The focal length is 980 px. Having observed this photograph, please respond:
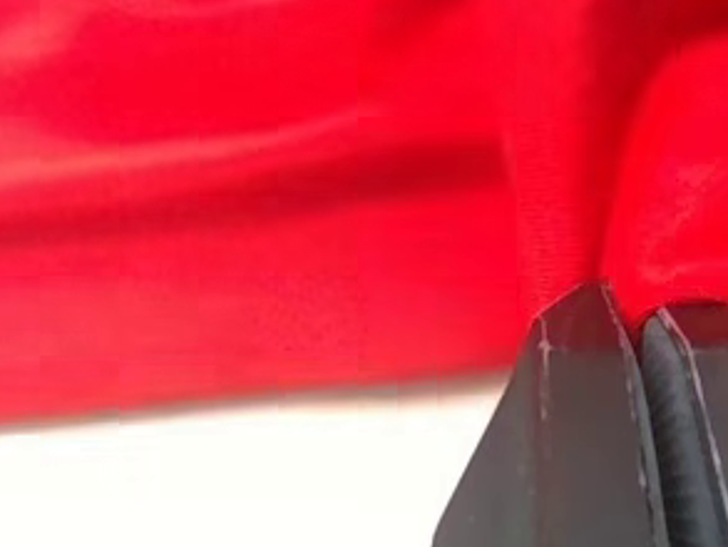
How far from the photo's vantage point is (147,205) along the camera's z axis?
0.550 ft

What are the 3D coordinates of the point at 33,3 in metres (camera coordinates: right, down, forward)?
(-0.062, -0.051, 0.194)

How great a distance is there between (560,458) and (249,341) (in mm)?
95

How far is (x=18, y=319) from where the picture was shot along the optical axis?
0.170 meters

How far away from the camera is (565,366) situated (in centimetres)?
7.3

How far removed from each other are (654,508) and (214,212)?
0.373 feet

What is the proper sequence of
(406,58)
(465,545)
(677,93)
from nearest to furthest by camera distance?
(465,545)
(677,93)
(406,58)

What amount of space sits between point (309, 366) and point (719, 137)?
71 mm

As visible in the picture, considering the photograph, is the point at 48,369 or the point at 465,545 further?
the point at 48,369

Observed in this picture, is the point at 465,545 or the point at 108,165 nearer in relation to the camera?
the point at 465,545

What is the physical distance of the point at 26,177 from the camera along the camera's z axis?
177 mm

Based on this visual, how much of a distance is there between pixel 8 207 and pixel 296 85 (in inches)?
2.09

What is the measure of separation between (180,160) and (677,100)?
0.292 ft

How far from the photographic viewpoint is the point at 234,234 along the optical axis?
16.3 cm

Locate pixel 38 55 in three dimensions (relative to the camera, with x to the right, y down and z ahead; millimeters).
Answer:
(-59, -40, 188)

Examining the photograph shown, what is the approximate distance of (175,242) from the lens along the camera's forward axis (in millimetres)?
165

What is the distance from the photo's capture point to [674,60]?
109 mm

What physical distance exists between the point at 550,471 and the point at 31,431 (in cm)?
12.1

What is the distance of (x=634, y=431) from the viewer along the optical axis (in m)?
0.066

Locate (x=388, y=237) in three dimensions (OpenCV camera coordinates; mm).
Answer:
(4, -6, 151)

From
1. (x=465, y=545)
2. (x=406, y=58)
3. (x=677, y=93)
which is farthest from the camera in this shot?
(x=406, y=58)

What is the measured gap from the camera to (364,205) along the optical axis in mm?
155

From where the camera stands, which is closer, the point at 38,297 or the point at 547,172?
the point at 547,172
